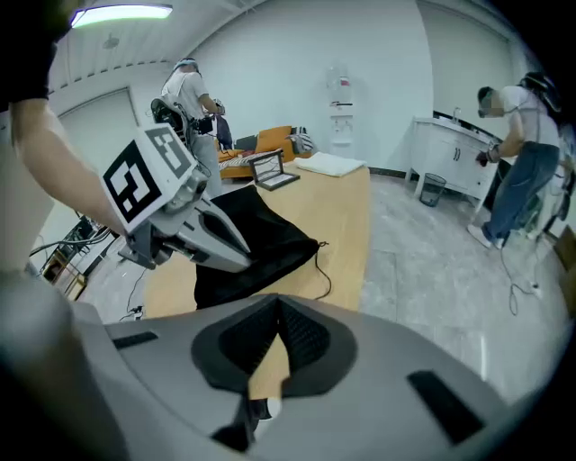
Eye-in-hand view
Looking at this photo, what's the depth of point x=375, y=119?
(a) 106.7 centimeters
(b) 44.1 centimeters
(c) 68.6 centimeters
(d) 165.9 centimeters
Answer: a
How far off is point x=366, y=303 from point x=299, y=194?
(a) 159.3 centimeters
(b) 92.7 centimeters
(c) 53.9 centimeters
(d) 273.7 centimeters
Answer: c
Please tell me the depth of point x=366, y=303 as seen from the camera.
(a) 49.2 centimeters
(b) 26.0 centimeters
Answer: a
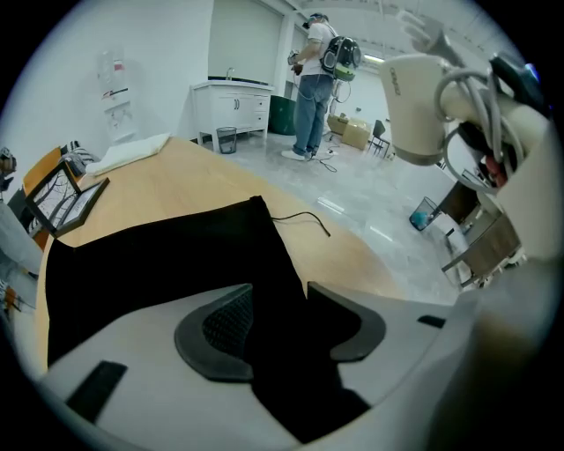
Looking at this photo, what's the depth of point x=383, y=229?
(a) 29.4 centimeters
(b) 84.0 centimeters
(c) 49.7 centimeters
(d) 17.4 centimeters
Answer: b
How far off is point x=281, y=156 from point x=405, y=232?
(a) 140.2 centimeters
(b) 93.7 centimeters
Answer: a
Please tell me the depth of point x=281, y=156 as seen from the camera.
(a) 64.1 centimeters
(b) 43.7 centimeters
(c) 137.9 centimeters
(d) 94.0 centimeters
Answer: c
